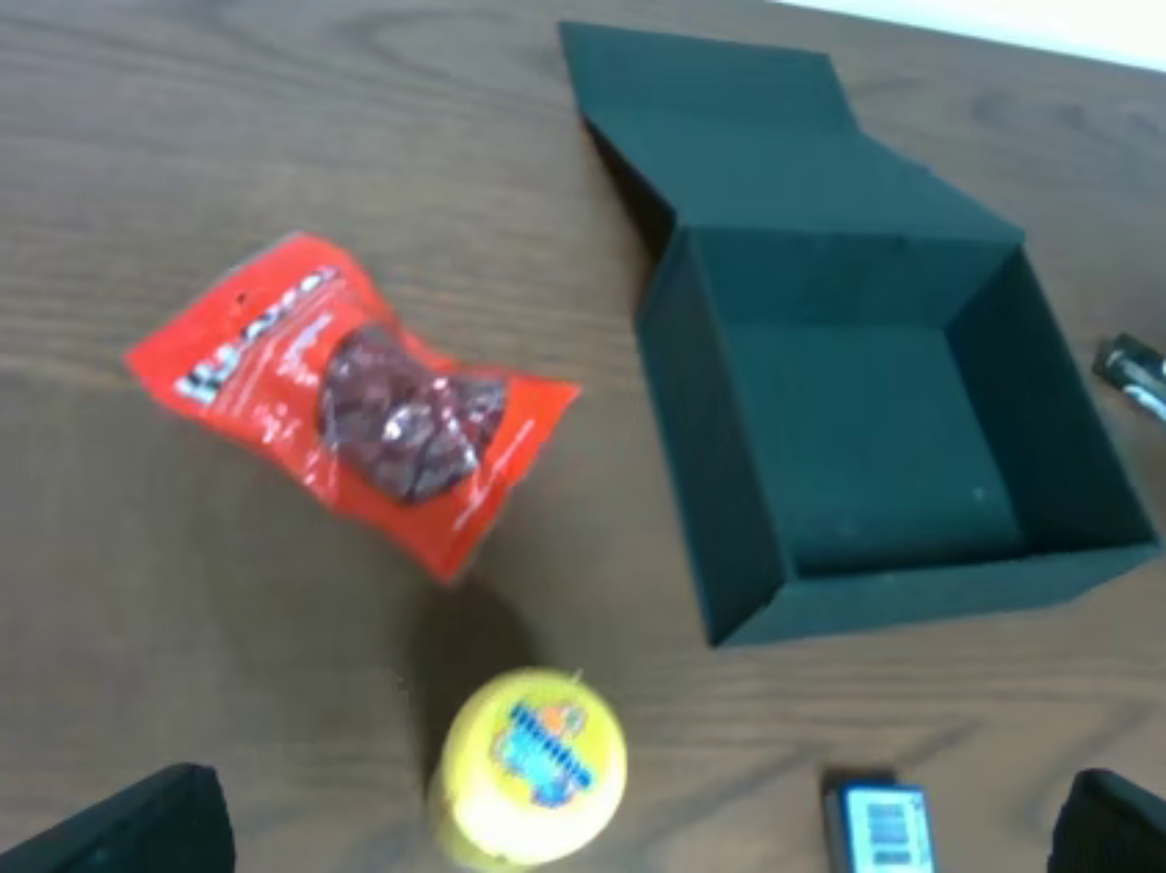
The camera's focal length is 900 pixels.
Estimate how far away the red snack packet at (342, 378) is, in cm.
39.3
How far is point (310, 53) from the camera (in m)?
0.502
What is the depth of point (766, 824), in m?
0.376
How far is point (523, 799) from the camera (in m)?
0.264
